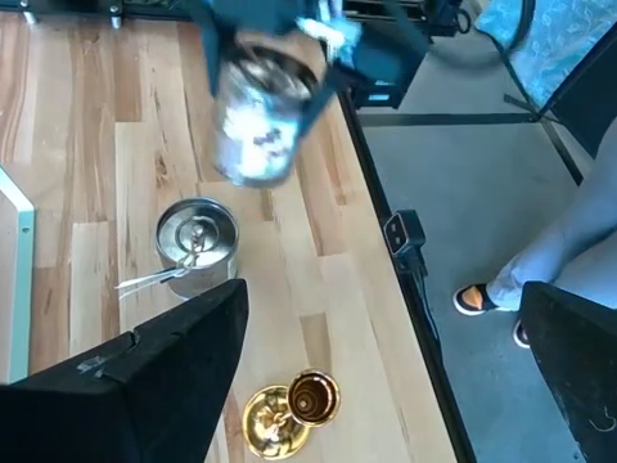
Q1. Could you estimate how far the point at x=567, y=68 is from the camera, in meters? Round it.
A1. 2.02m.

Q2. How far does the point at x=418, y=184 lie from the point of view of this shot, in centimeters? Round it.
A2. 176cm.

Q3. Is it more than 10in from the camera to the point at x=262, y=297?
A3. Yes.

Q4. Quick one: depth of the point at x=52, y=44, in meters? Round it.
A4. 0.60m.

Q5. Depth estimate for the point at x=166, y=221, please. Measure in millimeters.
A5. 410mm.

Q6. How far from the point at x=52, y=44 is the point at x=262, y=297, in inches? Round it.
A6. 18in.

